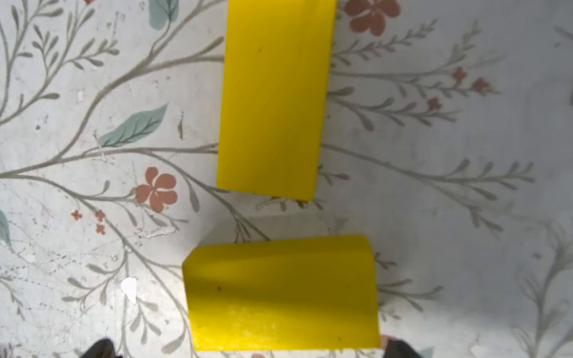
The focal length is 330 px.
Along the viewing direction, how far away is the spot at (431, 252) in metres?

0.117 m

Along the viewing direction, how far away is the spot at (311, 292) in metres?

0.103 m

Along the viewing direction, how far away is the spot at (509, 243) in metres?

0.114 m

Along the viewing direction, how far away is the spot at (570, 355) in metres?

0.120 m

Along the viewing direction, how far away is the spot at (61, 352) in metres?

0.134 m

